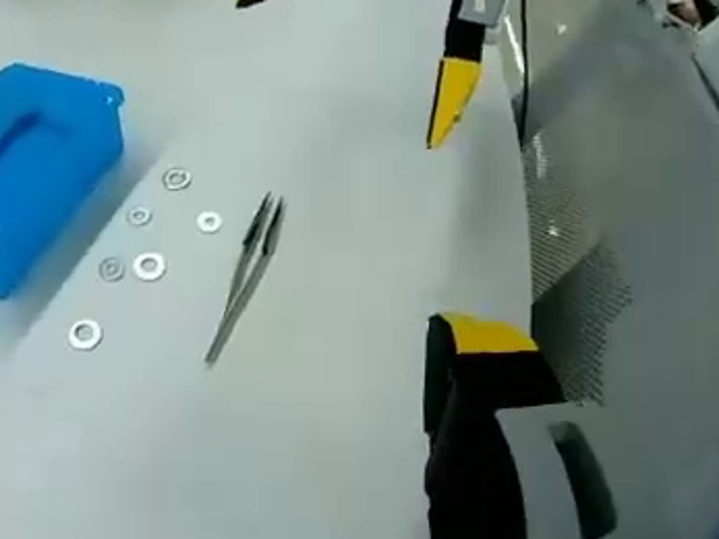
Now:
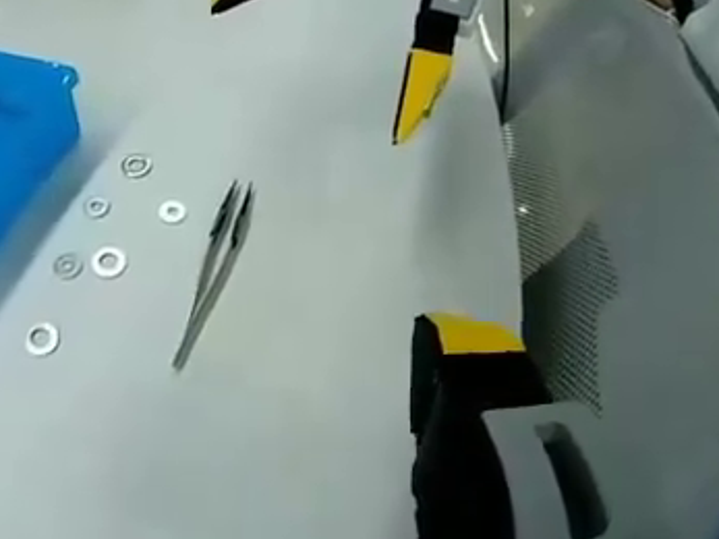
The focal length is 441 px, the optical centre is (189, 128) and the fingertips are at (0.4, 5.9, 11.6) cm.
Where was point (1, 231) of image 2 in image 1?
[48, 236]
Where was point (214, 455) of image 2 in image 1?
[241, 450]
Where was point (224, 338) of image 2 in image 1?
[253, 342]
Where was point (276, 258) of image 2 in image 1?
[306, 267]
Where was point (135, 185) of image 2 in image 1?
[175, 197]
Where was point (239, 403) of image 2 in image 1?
[265, 401]
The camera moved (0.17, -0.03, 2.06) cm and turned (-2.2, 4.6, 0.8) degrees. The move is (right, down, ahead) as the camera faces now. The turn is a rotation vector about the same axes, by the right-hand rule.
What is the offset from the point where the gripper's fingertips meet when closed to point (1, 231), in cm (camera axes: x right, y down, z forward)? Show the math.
In image 1: (48, 236)
Lens distortion: too large to triangulate
Depth by eye ≈ 24.0 cm
Right of the camera ≈ -11.2 cm
Down from the camera ≈ 6.1 cm
Offset = (right, down, depth) - fingertips = (-11.2, 6.1, 24.0) - (0.4, 5.9, 11.6) = (-11.6, 0.2, 12.4) cm
Would the fingertips close on that exact spot? no
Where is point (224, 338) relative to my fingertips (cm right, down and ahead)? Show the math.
In image 1: (253, 342)
Lens distortion: too large to triangulate
Depth by eye ≈ 19.9 cm
Right of the camera ≈ 1.8 cm
Down from the camera ≈ 10.4 cm
Offset = (right, down, depth) - fingertips = (1.8, 10.4, 19.9) - (0.4, 5.9, 11.6) = (1.4, 4.5, 8.3) cm
Would the fingertips close on that exact spot? no
